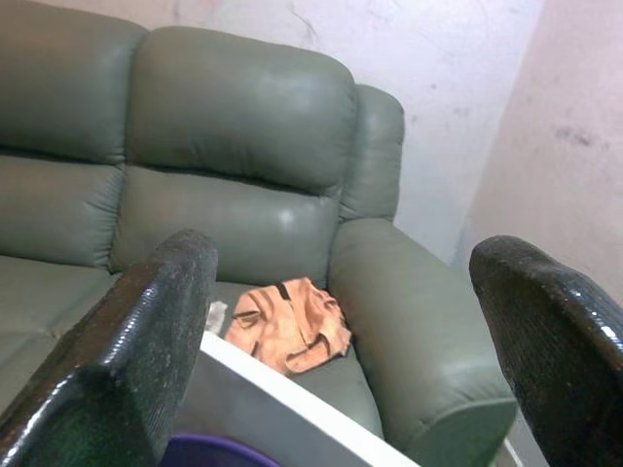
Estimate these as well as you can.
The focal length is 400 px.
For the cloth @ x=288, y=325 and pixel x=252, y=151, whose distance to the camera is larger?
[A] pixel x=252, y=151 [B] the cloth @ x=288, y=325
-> [A]
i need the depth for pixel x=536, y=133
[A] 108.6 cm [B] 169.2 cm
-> [A]
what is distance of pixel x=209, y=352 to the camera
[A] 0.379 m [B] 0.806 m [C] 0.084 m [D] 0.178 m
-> [A]
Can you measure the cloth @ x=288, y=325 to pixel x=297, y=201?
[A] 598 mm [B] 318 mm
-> [B]
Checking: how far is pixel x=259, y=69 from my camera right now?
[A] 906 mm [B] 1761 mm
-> [A]
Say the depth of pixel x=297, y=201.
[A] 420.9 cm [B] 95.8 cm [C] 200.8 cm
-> [B]
